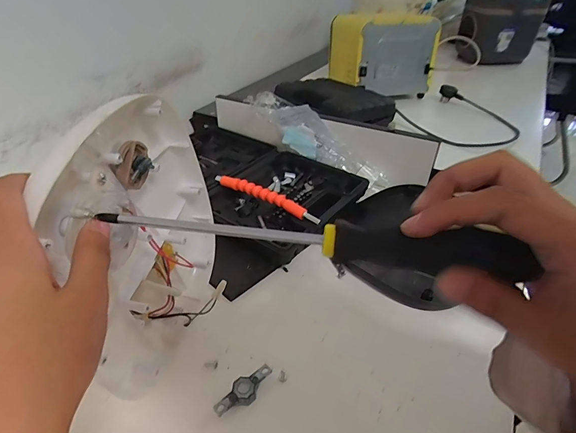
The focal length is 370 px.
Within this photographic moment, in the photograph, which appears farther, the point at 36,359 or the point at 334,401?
the point at 334,401

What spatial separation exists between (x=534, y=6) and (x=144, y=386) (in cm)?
132.7

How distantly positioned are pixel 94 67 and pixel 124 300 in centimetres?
52.7

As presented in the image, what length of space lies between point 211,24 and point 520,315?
1.32 m

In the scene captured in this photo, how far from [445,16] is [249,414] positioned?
1560 millimetres

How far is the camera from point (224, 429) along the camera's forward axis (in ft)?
0.96

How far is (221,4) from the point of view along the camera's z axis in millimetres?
1125

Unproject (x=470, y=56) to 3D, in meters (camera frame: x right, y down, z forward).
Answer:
(0.563, -0.495, 1.158)

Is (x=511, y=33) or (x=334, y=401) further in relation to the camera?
(x=511, y=33)

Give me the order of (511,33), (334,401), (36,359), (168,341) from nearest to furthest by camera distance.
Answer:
(36,359) < (334,401) < (168,341) < (511,33)

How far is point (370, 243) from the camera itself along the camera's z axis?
0.19 metres

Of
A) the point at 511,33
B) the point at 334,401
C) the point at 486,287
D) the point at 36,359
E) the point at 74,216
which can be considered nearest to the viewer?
the point at 36,359

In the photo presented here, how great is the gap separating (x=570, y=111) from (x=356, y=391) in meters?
2.03

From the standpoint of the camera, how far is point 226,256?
0.43 meters

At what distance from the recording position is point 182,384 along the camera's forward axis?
1.048ft

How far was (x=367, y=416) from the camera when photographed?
1.002 feet

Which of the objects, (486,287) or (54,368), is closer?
(54,368)

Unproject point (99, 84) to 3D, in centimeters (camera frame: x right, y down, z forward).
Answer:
(-33.8, -23.6, 65.0)

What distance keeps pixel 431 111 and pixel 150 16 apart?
622mm

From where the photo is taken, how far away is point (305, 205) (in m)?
0.48

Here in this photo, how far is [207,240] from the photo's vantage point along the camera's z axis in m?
0.40

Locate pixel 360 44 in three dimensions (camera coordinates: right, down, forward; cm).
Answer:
(15.4, -36.8, 79.6)

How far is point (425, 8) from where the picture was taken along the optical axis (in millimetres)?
1007
